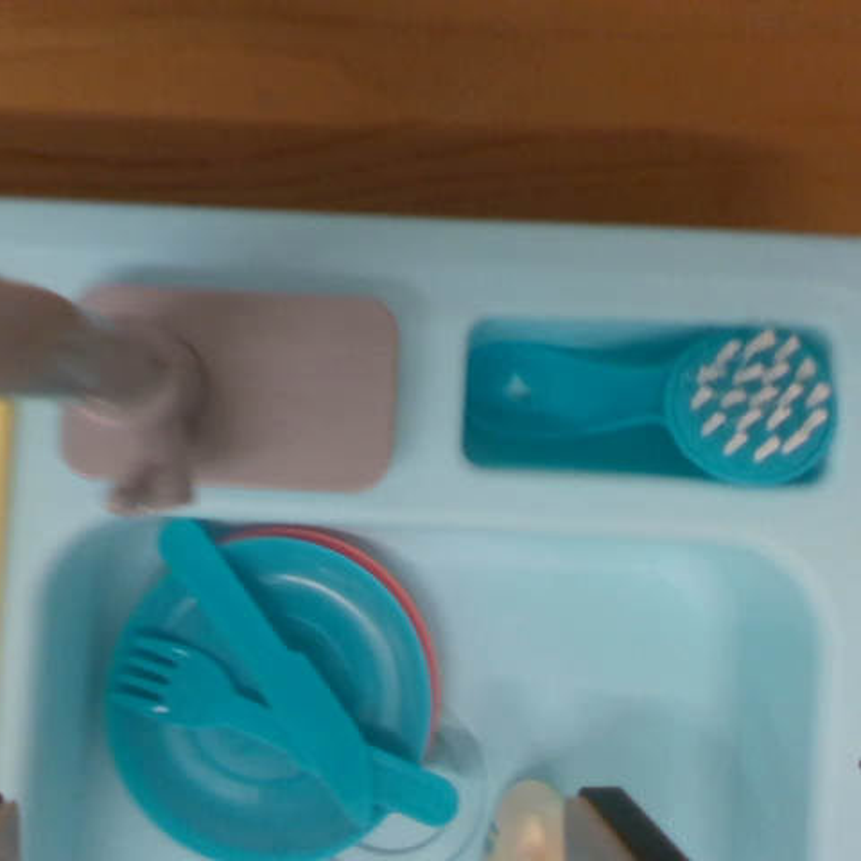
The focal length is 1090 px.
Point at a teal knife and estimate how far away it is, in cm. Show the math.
Location: (329, 745)
Opposite edges: (169, 523), (372, 805)
Size in pixels = √((372 − 169)² + (805 − 523)²) = 347 px
Physical size ≈ 10.2 cm
Distance from the camera = focal length × physical size / size in pixels = 1090 × 10.2 / 347 = 32.0 cm
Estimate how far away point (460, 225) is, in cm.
28.2
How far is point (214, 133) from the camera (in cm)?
38.9
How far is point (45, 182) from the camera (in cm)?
39.0
